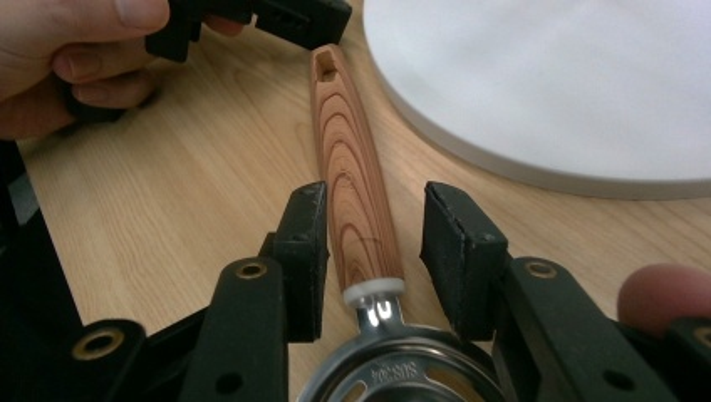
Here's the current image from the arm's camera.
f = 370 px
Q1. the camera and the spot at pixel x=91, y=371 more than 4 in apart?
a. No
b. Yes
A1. a. No

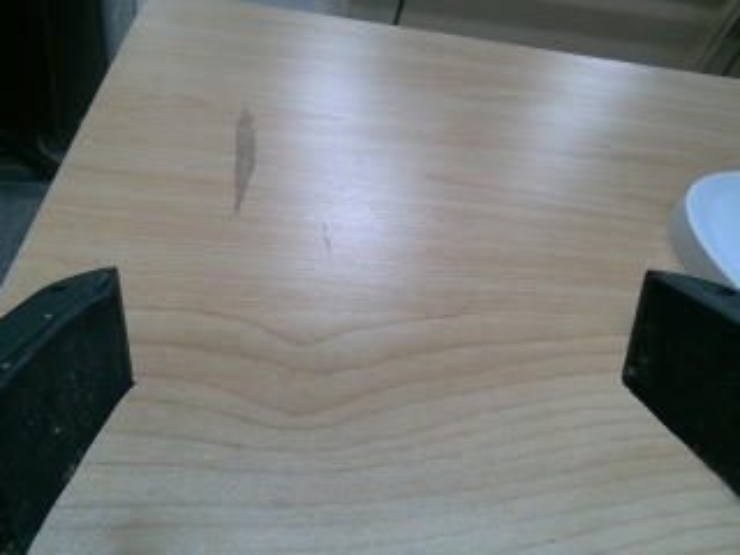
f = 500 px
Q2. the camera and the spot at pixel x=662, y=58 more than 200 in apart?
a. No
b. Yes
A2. a. No

